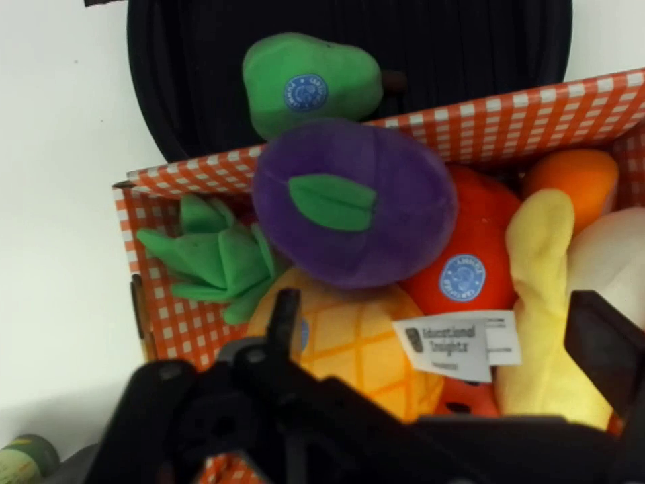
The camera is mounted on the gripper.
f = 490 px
Which one is closer up, the point at (55,312) or the tray at (462,60)? Answer in a sentence.
The point at (55,312) and the tray at (462,60) differ in depth, and the closer of them is the tray at (462,60).
Quick one: depth of the red toy at (476,221)? Answer in a sentence.
The red toy at (476,221) appears at a camera distance of 227 mm.
Is the pineapple toy at (354,343) more than 300 mm from where the picture was taken? Yes or no?
no
At what distance from the camera does the banana toy at (539,302) appear? Answer in a sentence.
The camera is separated from the banana toy at (539,302) by 208 mm.
